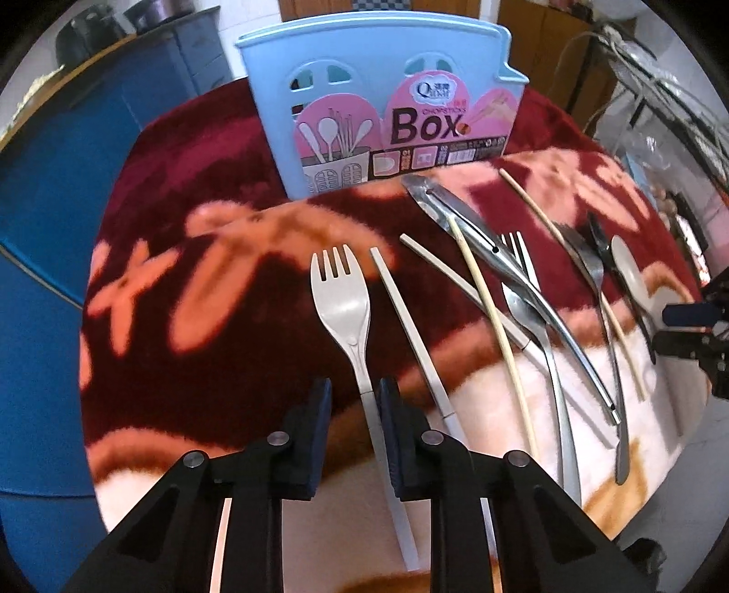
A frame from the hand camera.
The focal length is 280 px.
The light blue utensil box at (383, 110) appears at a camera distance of 12.8 cm.
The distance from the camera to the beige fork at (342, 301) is 13.2 cm.
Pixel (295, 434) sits 7.9 cm from the camera.
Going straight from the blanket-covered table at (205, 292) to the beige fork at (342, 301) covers 8.2 cm.
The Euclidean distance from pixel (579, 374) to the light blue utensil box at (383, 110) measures 18.2 cm.
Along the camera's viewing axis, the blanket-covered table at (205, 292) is 14.5 cm out.
